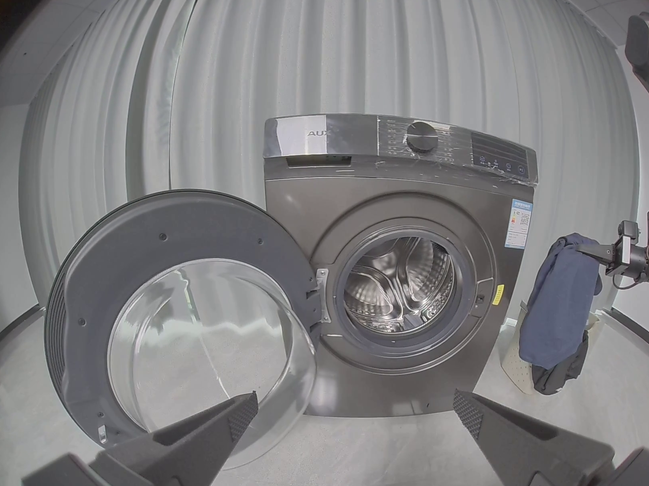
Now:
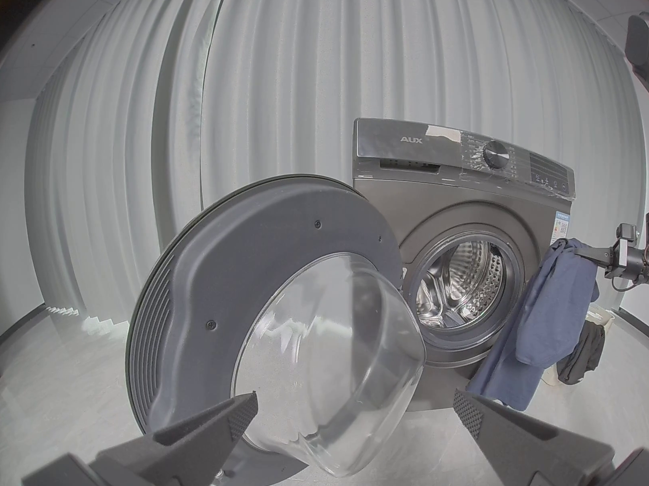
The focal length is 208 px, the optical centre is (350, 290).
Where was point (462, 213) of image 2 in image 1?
[387, 206]
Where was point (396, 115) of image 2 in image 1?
[353, 110]
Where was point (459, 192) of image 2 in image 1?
[378, 184]
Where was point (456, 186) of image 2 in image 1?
[374, 177]
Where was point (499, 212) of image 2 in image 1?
[434, 203]
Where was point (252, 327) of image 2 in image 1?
[116, 325]
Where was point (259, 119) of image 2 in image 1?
[221, 125]
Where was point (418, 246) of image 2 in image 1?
[338, 245]
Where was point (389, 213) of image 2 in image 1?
[301, 212]
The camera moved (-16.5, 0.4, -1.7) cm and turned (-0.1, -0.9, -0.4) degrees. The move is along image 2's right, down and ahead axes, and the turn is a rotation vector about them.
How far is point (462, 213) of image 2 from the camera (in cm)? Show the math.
Match in image 1: (387, 206)
Lens distortion: too large to triangulate
Depth ~ 40.4 cm
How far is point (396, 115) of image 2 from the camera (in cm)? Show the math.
Match in image 1: (353, 110)
Lens distortion: too large to triangulate
Depth ~ 72.6 cm
